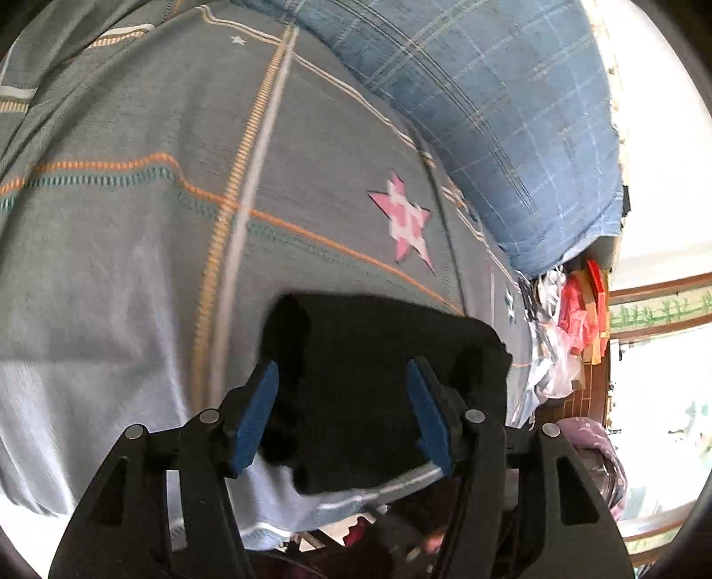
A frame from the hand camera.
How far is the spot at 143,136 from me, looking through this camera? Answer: 101 mm
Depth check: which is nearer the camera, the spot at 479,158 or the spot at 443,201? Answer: the spot at 443,201
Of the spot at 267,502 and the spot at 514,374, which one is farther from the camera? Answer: the spot at 514,374
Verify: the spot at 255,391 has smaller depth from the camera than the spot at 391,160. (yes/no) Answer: yes
